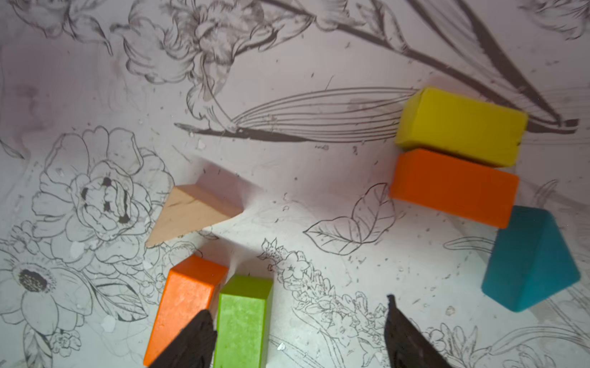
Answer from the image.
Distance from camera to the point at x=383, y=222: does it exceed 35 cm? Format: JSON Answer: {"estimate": false}
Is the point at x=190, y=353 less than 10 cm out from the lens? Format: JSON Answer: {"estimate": true}
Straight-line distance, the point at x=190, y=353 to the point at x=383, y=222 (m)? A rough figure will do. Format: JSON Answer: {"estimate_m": 0.14}
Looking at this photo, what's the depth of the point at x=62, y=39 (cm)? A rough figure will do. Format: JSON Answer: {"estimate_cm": 18}
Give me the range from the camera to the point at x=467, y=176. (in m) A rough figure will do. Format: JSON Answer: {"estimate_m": 0.14}
